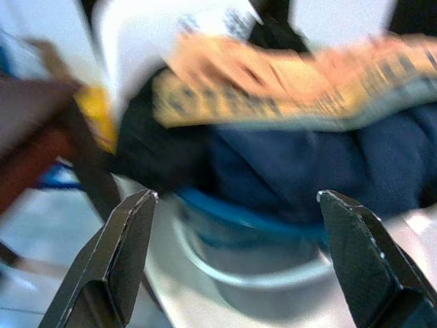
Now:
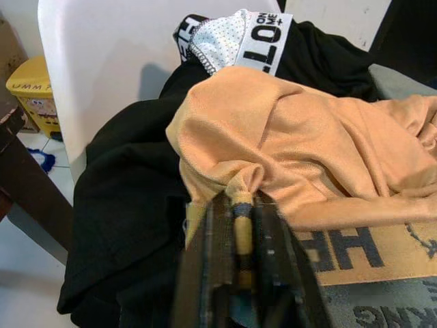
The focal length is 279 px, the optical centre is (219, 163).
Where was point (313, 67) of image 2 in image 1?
[263, 41]
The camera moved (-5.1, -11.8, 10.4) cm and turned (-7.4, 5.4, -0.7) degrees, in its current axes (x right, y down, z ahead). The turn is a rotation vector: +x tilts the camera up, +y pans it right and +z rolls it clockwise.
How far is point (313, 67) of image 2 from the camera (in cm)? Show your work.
Match in image 1: (263, 41)
Lens distortion: small
Without the rotation = (263, 41) rotated by (7.4, -5.4, 0.7) degrees = (240, -3)
Disparity in x = 240 - 313 = -73 px
Pixels from centre = 240 - 219 = 21 px
Depth = (focal length × move right - pixels from centre × move ahead) / disparity = (279 × (-5.1) - 21 × 10.4) / (-73) = (-1422.9 - 218.4) / (-73) = -1641.3 / (-73) = 22.5 cm
